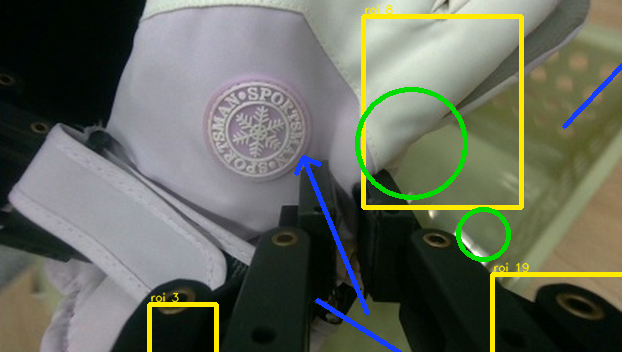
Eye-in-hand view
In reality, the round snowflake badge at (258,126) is 3 cm wide.
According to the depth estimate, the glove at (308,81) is 9 cm from the camera.
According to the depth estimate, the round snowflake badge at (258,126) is 9 cm from the camera.
